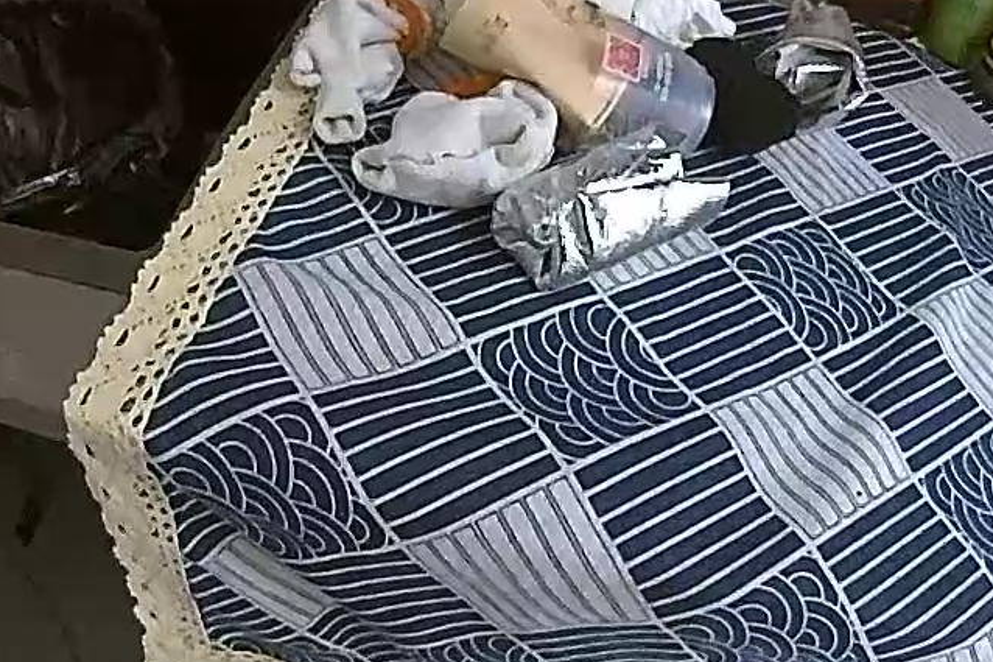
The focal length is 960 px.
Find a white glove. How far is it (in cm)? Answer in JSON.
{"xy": [456, 148], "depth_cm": 41.2}
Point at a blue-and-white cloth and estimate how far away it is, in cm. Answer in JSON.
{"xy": [957, 416], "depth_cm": 43.7}
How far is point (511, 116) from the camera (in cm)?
41.3
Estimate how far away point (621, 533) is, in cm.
37.0
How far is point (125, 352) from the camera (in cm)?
37.6
